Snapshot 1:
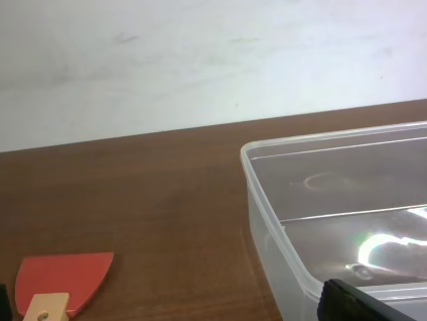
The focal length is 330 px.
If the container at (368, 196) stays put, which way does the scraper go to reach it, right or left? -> right
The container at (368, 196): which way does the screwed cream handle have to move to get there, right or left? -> right
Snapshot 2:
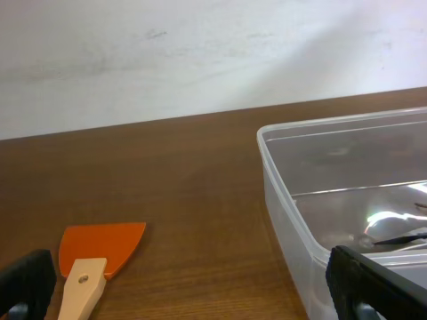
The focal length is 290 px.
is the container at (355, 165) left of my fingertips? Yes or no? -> no
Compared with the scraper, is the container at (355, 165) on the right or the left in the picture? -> right
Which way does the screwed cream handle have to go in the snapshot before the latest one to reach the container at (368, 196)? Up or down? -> up
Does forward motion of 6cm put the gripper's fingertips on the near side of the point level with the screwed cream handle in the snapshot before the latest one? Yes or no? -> yes
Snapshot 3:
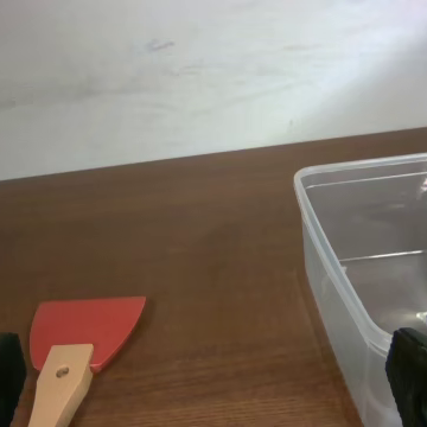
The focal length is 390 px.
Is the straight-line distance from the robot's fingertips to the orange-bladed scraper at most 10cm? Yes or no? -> no
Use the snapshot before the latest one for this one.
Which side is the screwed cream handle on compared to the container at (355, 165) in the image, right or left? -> left
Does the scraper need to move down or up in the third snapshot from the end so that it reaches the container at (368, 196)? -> up
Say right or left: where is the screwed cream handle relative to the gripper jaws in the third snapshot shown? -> left
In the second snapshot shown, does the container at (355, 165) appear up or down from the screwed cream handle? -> up
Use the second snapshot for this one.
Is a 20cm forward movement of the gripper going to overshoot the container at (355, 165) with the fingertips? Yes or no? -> no
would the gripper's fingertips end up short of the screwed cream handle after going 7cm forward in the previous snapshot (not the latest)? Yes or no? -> yes
